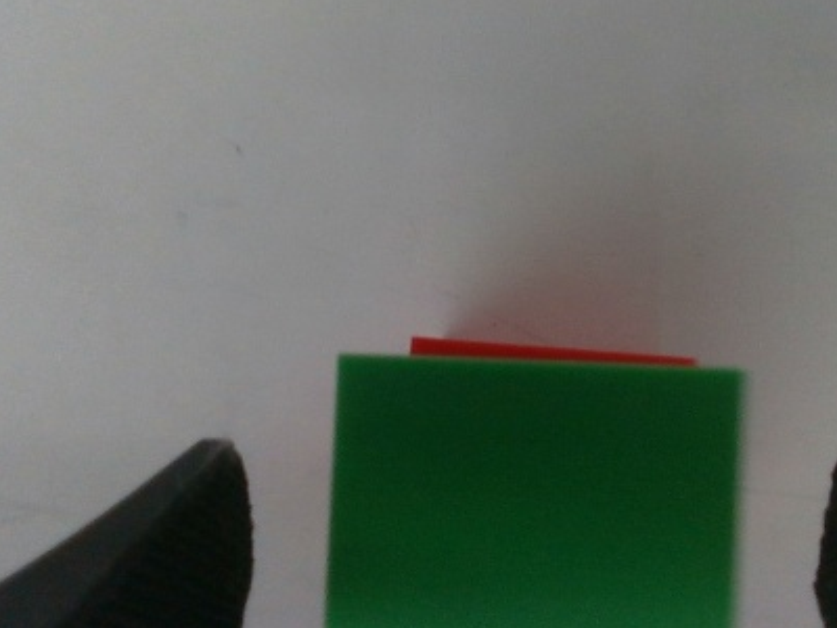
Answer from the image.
Horizontal and vertical move so the jaws point at the green cube at x=534, y=490 in millimeters?
Answer: right 1, up 4
At what distance from the camera does the green cube at x=534, y=490 appear in millimeters? Just the number.
Answer: 118
